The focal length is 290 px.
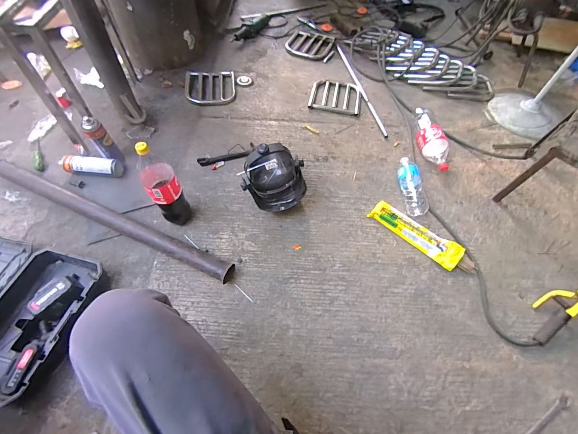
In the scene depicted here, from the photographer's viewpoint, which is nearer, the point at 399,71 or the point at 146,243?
the point at 146,243

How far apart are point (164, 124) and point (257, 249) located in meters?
0.733

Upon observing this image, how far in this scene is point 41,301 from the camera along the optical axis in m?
0.753

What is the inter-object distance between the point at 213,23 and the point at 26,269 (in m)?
1.418

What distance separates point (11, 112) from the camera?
50.16 inches

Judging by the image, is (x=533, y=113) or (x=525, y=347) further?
(x=533, y=113)

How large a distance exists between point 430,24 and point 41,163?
6.931 ft

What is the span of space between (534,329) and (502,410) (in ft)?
0.853

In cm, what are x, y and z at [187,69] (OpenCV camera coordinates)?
(-51.4, -74.7, 145.0)

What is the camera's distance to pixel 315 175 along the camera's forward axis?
3.807 feet

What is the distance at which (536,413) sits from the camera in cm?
73.8

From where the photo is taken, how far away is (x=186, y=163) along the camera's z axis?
3.748ft

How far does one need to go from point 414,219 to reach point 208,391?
913 millimetres

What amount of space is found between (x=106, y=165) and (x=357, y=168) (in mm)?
960

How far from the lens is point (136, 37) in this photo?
52.85 inches

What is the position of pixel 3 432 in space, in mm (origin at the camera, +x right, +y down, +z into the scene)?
(-686, 518, 689)

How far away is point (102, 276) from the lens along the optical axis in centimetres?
89.8

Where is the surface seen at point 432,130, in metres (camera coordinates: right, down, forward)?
(0.638, -0.385, 1.276)

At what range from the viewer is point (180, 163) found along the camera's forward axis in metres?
1.140

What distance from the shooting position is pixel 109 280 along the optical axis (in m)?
0.894

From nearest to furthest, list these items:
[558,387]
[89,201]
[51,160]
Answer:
[558,387] → [89,201] → [51,160]

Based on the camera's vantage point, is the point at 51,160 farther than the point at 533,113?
No

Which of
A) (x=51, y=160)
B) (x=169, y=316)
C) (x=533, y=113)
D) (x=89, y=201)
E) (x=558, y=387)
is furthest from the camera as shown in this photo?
(x=533, y=113)
